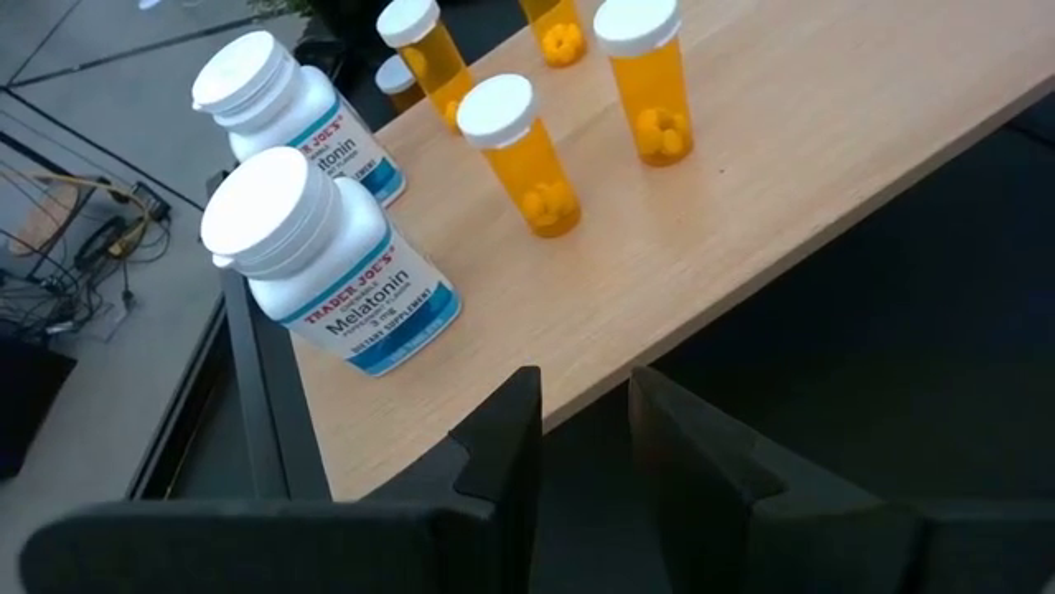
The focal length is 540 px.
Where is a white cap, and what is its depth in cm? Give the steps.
Position in the image: (623, 35)
Opposite edges: (594, 28), (678, 28)
Size in pixels = 678 - 594 = 84 px
Physical size ~ 2.6 cm
Depth = focal length * physical size / size in pixels = 540 * 2.6 / 84 = 16.7 cm
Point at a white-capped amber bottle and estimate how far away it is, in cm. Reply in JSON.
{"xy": [500, 122], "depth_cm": 16.5}
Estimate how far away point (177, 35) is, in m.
3.026
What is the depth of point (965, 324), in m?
0.279
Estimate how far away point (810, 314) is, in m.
0.310
